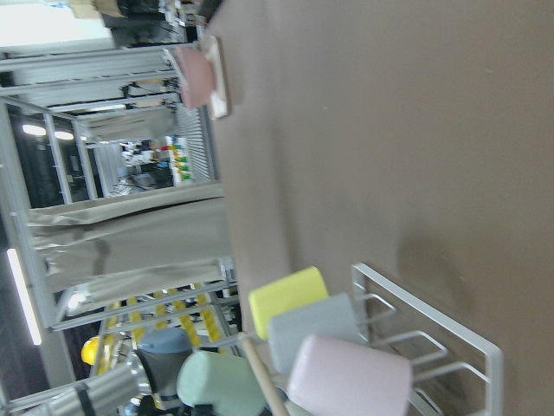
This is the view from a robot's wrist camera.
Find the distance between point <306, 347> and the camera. Looks like 34.4 cm.
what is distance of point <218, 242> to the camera It's 217.7 cm away.
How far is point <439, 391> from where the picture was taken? I'd say 42.2 cm.
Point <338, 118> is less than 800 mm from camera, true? Yes
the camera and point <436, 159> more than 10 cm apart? Yes
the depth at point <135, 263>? 208.2 cm, roughly.
